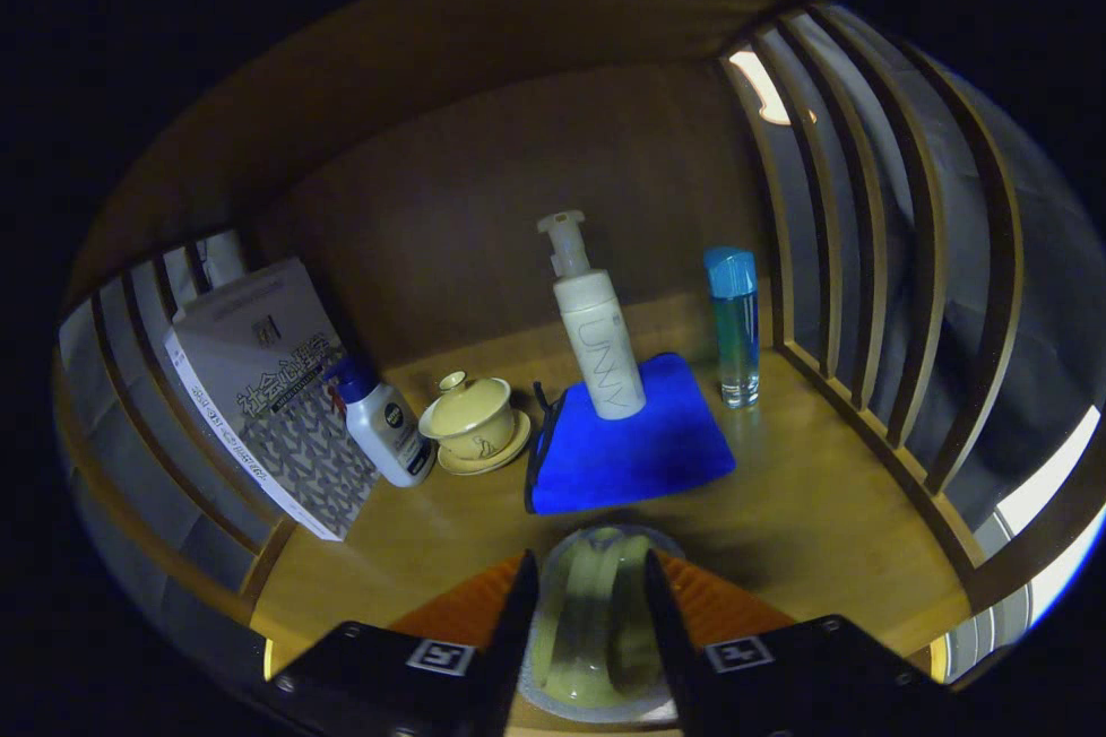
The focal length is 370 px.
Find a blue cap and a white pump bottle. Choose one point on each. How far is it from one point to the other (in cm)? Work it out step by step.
Blue cap: at (353, 379), depth ~ 24.9 cm
White pump bottle: at (598, 340), depth ~ 26.6 cm
Difference across the image ~ 19.4 cm
Depth difference = 26.6 - 24.9 = 1.7 cm
Distance = sqrt(difference across the image**2 + depth difference**2) = sqrt(19.4**2 + 1.7**2) = 19.5 cm
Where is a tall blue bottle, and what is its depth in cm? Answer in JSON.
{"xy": [735, 323], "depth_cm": 24.7}
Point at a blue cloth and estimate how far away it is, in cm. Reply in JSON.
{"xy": [634, 448], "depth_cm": 26.0}
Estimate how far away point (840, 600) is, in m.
0.129
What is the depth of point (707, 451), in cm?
23.7
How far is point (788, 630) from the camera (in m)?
0.061
